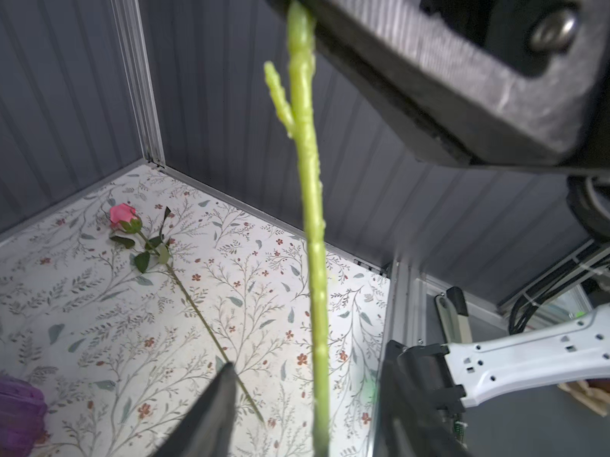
Find the depth of the spot at <359, 157>. Use centimeters. 53.8
the depth at the spot at <521, 434> (centimeters)? 44.3
Say which is more distant from the camera: the spot at <258, 383> or the spot at <157, 29>. spot at <157, 29>
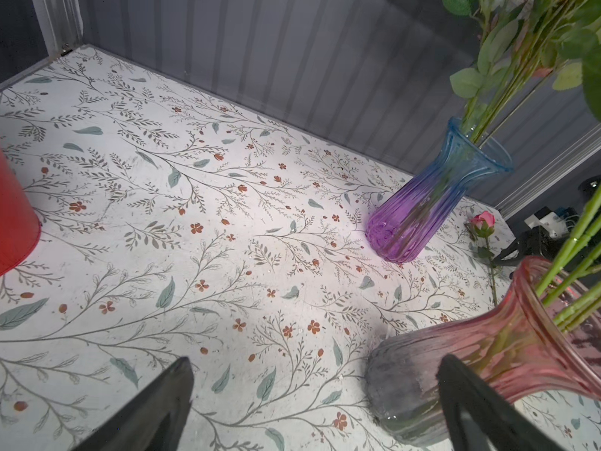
Find the depth of the spot at <143, 243>. Use centimeters. 31.2
the depth at the spot at <358, 40> (centimeters)? 51.0
Say which is more distant from the camera: the spot at <355, 64> or the spot at <423, 154>. spot at <423, 154>
